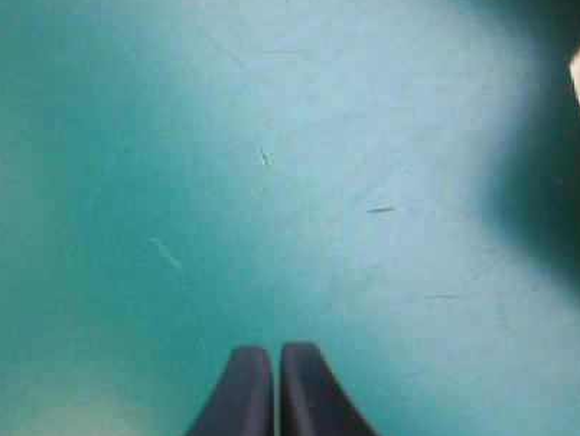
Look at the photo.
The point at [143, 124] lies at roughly 29.5 cm from the camera.
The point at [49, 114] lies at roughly 29.8 cm from the camera.
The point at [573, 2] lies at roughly 29.2 cm from the camera.
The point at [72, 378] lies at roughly 27.6 cm from the camera.
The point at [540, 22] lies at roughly 29.1 cm from the camera.
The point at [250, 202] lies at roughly 28.5 cm from the camera.
